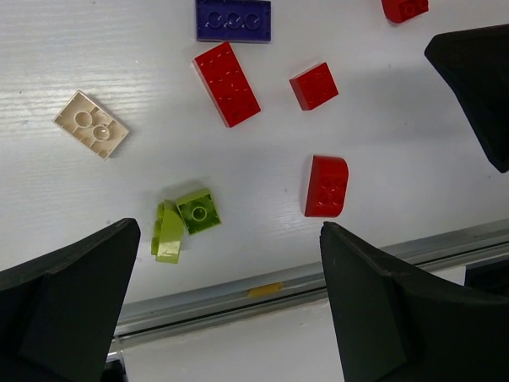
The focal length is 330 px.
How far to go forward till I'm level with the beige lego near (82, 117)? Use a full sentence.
Looking down the gripper's axis, the fingertips are behind the beige lego near (82, 117) by 12.2 cm.
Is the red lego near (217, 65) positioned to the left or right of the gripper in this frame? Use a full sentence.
The lateral correction needed for the red lego near (217, 65) is to the left.
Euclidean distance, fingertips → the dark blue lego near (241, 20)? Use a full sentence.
The gap between the jaw tips and the dark blue lego near (241, 20) is about 20.4 cm.
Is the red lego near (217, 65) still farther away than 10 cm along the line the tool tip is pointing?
yes
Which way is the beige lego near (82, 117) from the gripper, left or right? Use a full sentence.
With the gripper as reference, the beige lego near (82, 117) sits to the left.
